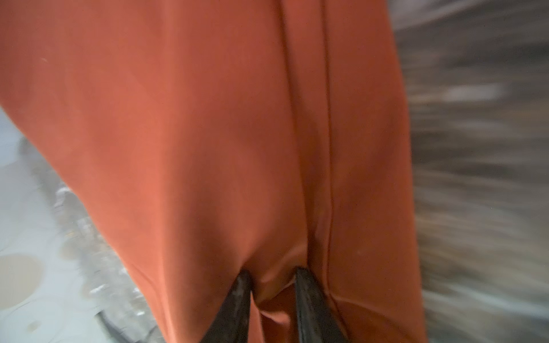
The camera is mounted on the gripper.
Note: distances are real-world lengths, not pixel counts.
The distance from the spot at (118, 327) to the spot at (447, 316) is 60 centimetres.
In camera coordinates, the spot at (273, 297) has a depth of 9 centimetres.
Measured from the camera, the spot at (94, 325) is 51 centimetres away.
